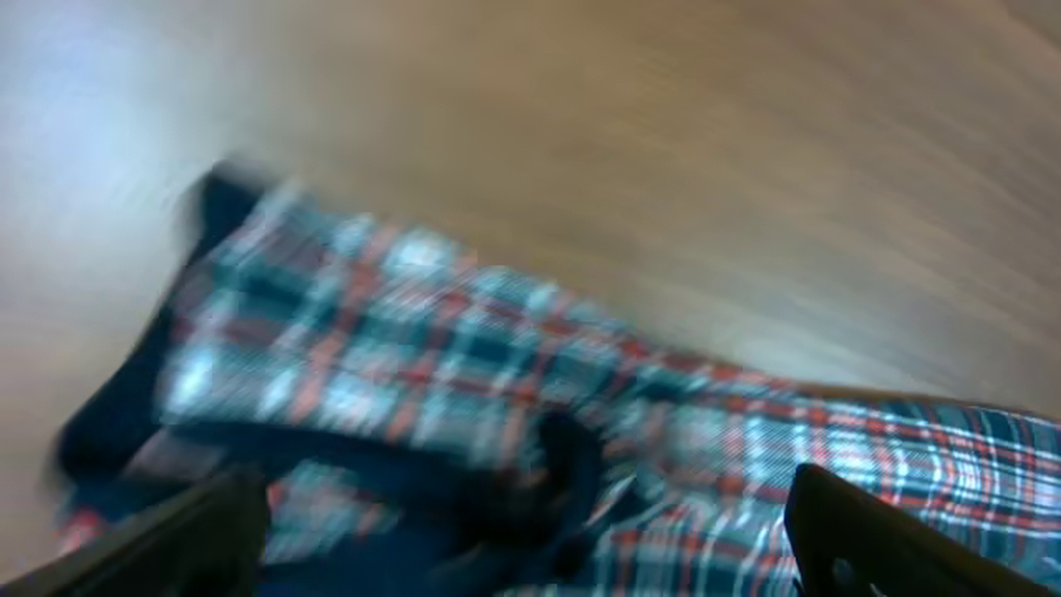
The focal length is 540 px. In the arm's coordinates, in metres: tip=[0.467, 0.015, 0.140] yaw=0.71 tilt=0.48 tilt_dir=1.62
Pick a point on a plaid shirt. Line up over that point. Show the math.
Plaid shirt: at (465, 373)
Where the gripper would land: (425, 348)
Gap right in the picture ≈ 0.018 m
Gap up in the picture ≈ -0.013 m
Picture right, in the arm's axes = (cos(yaw), sin(yaw)) = (cos(0.71), sin(0.71)) = (0.758, 0.652)
Picture up, in the arm's axes = (-sin(yaw), cos(yaw)) = (-0.652, 0.758)
Move = gap right * picture right + gap up * picture up = 0.018 * (0.758, 0.652) + (-0.013) * (-0.652, 0.758) = (0.022, 0.002) m
Target = tip + move = (0.467, 0.015) + (0.022, 0.002) = (0.489, 0.017) m
Length of the move = sqrt(0.022^2 + 0.002^2) = 0.022 m
Already lined up (within 0.02 m)? 0.022 >= 0.02, so no
